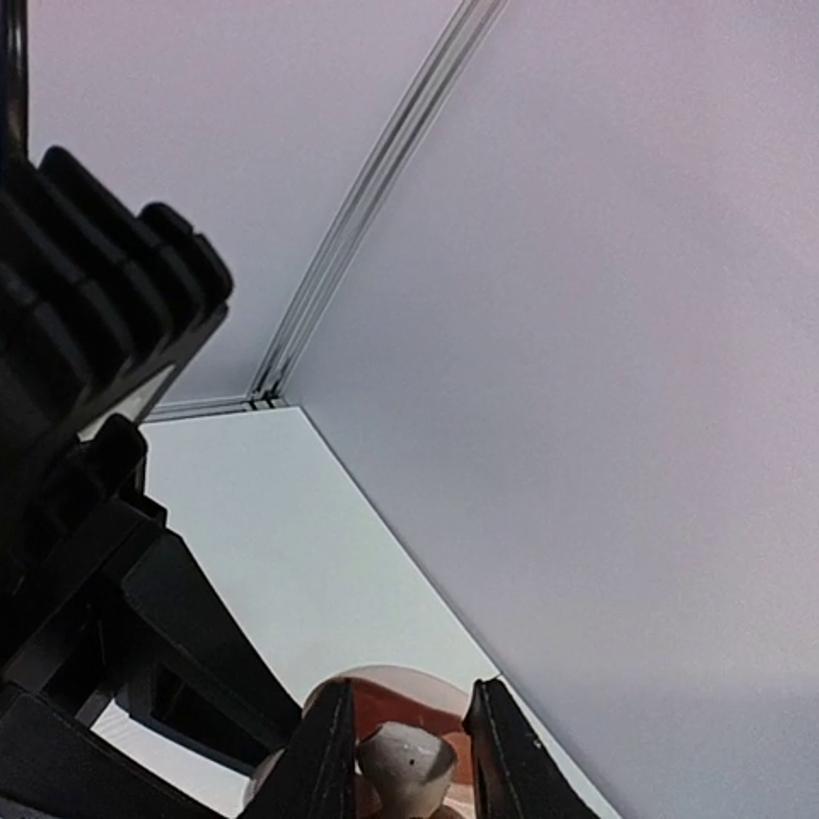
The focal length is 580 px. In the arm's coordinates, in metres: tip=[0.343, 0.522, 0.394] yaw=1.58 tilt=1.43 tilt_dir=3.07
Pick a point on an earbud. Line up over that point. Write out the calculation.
Earbud: at (405, 773)
Spot straight below the gripper: (412, 707)
Gap right in the picture ~ -0.002 m
Gap up in the picture ~ -0.014 m
Picture right, in the arm's axes = (cos(yaw), sin(yaw)) = (cos(1.58), sin(1.58)) = (-0.009, 1.000)
Picture up, in the arm's axes = (-sin(yaw), cos(yaw)) = (-1.000, -0.009)
Move = gap right * picture right + gap up * picture up = -0.002 * (-0.009, 1.000) + (-0.014) * (-1.000, -0.009) = (0.014, -0.002) m
Target = tip + move = (0.343, 0.522) + (0.014, -0.002) = (0.357, 0.520) m
Distance to move = sqrt(0.014**2 + (-0.002)**2) = 0.014 m
Lined up before the move (within 0.02 m)? 0.014 < 0.02, so yes
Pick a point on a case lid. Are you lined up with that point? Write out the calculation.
Case lid: at (400, 697)
Spot straight below the gripper: (412, 707)
Gap right in the picture ~ -0.003 m
Gap up in the picture ~ 0.001 m
Picture right, in the arm's axes = (cos(yaw), sin(yaw)) = (cos(1.58), sin(1.58)) = (-0.009, 1.000)
Picture up, in the arm's axes = (-sin(yaw), cos(yaw)) = (-1.000, -0.009)
Move = gap right * picture right + gap up * picture up = -0.003 * (-0.009, 1.000) + 0.001 * (-1.000, -0.009) = (-0.001, -0.003) m
Target = tip + move = (0.343, 0.522) + (-0.001, -0.003) = (0.342, 0.519) m
Distance to move = sqrt((-0.001)**2 + (-0.003)**2) = 0.003 m
Lined up (within 0.02 m)? 0.003 < 0.02, so yes
